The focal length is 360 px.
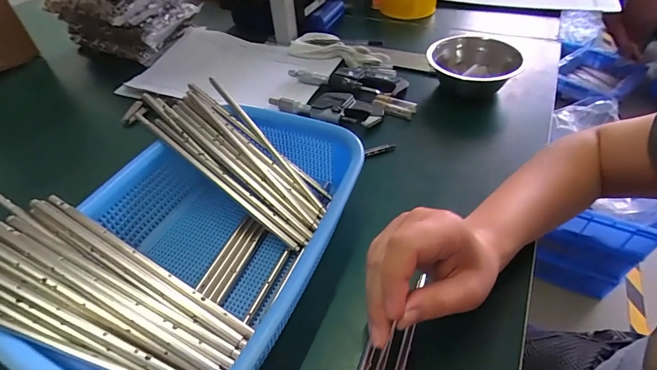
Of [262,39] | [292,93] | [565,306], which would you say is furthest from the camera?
[565,306]

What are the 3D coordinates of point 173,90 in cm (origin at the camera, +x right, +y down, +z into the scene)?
(-23.5, -14.3, 54.4)

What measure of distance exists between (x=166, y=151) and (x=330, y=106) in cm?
21.0

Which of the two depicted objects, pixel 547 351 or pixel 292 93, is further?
pixel 292 93

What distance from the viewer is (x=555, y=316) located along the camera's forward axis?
3.315 feet

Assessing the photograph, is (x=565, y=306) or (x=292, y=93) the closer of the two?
(x=292, y=93)

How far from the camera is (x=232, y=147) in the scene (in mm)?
371

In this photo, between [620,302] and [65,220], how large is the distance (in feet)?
4.022

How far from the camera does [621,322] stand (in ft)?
3.135

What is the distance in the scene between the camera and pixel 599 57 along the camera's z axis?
5.341ft

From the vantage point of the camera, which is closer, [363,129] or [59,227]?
[59,227]

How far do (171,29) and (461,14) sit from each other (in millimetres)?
529

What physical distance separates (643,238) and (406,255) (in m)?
0.910

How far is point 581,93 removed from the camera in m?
1.468

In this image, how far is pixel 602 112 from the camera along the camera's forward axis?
863mm

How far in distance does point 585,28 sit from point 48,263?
83.03 inches

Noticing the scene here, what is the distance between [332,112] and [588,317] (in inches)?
38.81

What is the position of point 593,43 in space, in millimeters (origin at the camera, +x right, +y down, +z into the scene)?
(1205, -642, 1630)

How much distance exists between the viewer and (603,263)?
2.945 feet

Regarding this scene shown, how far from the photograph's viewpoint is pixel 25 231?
0.893 ft

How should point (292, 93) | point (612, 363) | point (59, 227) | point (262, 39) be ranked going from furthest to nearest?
point (262, 39)
point (292, 93)
point (612, 363)
point (59, 227)

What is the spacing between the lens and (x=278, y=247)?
347mm

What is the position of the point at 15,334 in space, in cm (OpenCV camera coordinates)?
(-20.4, 9.7, 23.4)
